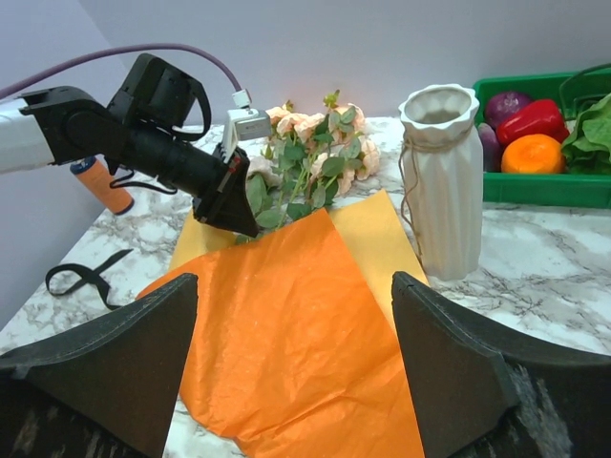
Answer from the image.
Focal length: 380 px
Query: closest to cam between the surface at column 451, row 422 and the surface at column 276, row 439?
Result: The surface at column 451, row 422
Query: Which of the surface at column 431, row 119 and the surface at column 401, row 14 is at the greater distance from the camera?
Result: The surface at column 401, row 14
Query: Estimate depth: the surface at column 351, row 336. A rough figure will do.
Result: 18 inches
Query: Between the surface at column 276, row 439 and the surface at column 89, row 18, what's the distance? A rough figure will do.
Result: 37 inches
